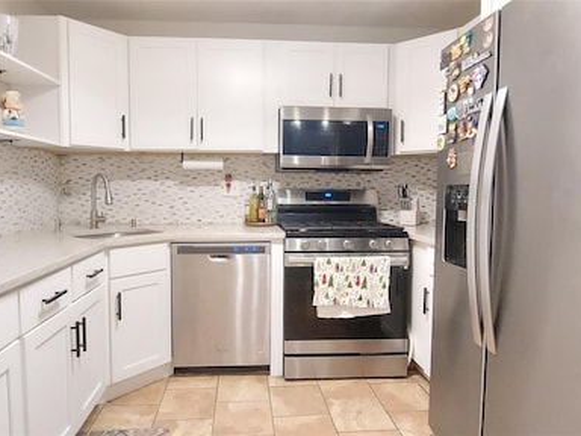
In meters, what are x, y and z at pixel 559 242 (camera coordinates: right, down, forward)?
(0.66, 0.06, 1.06)

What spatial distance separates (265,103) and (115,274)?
1.40 m

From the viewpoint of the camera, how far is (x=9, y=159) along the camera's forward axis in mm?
2061

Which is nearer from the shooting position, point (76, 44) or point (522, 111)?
point (522, 111)

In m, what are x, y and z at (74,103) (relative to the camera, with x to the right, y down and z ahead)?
(-1.22, -0.64, 2.20)

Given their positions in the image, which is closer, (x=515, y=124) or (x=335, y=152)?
(x=515, y=124)

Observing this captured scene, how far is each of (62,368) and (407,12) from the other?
2833 mm

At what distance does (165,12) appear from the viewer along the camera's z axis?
8.59ft

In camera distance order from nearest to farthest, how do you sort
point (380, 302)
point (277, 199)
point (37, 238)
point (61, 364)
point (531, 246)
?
point (531, 246) → point (61, 364) → point (37, 238) → point (380, 302) → point (277, 199)

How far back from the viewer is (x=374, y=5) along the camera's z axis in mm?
2609

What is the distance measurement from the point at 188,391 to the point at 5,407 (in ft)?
3.91

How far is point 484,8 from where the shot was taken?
61.0 inches

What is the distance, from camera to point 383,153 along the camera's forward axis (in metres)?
2.66

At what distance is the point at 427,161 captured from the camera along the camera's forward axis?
306 centimetres

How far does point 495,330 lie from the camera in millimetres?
1297

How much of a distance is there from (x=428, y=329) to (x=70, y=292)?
5.92 feet

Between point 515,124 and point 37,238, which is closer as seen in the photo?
point 515,124

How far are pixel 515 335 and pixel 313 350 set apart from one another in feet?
4.51

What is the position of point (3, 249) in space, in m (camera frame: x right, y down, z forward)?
(-1.21, 0.13, 1.62)

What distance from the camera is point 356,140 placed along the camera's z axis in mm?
2622

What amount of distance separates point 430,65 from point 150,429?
254 centimetres

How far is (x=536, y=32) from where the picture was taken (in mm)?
1133

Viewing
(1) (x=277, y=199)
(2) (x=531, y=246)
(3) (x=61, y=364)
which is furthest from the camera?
(1) (x=277, y=199)
